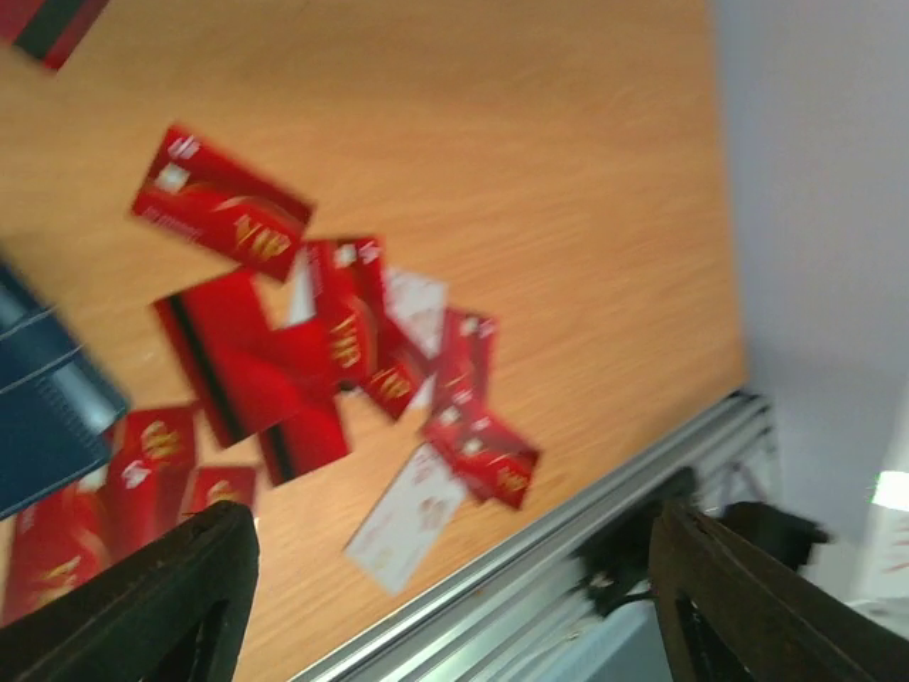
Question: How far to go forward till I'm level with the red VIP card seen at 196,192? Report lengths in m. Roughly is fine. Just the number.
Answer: 0.22

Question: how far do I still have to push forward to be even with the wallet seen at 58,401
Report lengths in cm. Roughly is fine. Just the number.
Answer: 10

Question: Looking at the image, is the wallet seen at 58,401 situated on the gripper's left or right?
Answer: left

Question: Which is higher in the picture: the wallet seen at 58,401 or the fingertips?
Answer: The wallet seen at 58,401.

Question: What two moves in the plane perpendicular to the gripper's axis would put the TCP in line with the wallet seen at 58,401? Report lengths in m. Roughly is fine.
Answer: 0.15 left, 0.04 down

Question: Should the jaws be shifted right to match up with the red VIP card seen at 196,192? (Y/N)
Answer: N.

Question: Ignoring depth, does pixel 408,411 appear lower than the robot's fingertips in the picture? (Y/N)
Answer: N.

